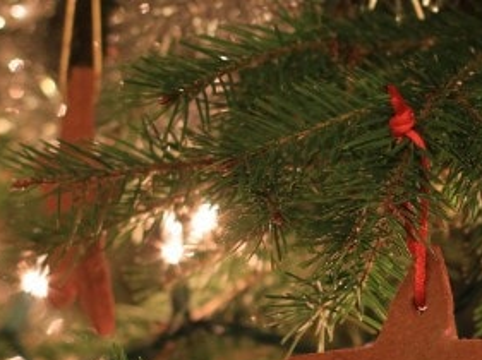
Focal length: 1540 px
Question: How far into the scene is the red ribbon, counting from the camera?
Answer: Roughly 15.7 inches.

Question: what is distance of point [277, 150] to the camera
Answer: Roughly 16.3 inches.

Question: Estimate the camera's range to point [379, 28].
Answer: Roughly 18.5 inches.

